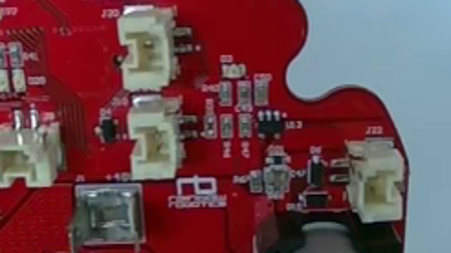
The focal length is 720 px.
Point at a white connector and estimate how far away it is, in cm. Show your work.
Position in the image: (147, 37)
Edge pixels: (144, 7), (150, 91)
Size in the image = sqrt((150 - 144)**2 + (91 - 7)**2) = 84 px
True size ~ 1.1 cm
Depth = focal length * true size / size in the image = 720 * 1.1 / 84 = 9.4 cm
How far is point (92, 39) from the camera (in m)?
0.10
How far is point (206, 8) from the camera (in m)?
0.10
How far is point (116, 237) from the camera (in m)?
0.11
